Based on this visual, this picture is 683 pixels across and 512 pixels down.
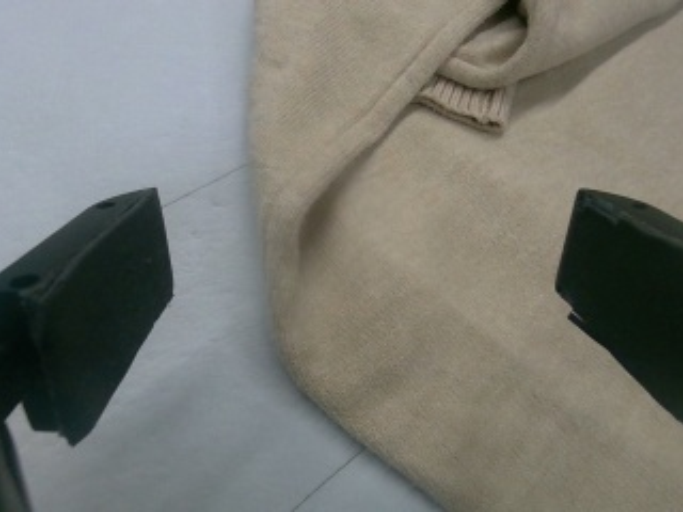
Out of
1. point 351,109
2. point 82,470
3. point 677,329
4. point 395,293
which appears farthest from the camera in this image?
point 351,109

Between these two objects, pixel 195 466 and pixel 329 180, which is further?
pixel 329 180

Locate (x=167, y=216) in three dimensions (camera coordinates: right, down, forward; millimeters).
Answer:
(-53, -12, 140)

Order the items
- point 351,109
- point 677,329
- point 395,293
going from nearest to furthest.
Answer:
1. point 677,329
2. point 395,293
3. point 351,109

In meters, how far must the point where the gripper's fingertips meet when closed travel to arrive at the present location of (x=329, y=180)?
0.048

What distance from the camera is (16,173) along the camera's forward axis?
0.142 metres

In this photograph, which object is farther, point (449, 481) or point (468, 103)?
point (468, 103)

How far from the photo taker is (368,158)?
157 mm

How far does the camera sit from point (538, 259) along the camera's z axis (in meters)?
0.145

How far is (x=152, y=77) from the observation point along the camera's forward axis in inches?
6.53

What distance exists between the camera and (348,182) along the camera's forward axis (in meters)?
0.151

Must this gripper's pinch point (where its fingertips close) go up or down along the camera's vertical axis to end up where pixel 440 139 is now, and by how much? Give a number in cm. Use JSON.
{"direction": "up", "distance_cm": 3.7}

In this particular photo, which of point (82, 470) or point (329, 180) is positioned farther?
point (329, 180)

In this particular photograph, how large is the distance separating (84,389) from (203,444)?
4.8 centimetres

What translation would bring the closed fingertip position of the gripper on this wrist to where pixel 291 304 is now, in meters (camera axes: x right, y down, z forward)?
(-0.017, 0.018, 0.020)

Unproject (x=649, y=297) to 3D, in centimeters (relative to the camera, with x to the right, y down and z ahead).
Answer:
(5.0, 0.7, 7.6)

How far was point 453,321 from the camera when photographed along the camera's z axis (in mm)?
131

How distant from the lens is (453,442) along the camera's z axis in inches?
4.49

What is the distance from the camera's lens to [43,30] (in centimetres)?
17.1

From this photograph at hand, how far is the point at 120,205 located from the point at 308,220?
2.60 inches

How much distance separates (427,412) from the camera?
0.117 metres

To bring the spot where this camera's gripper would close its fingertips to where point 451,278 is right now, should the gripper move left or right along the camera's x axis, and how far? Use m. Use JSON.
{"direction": "right", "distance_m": 0.030}

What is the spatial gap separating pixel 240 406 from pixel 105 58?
13.6 centimetres

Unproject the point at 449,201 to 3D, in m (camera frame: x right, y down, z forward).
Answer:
(0.035, -0.018, 0.153)

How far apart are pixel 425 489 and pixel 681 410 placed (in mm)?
59

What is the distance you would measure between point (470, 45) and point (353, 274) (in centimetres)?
10.5

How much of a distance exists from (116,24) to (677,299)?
0.199 meters
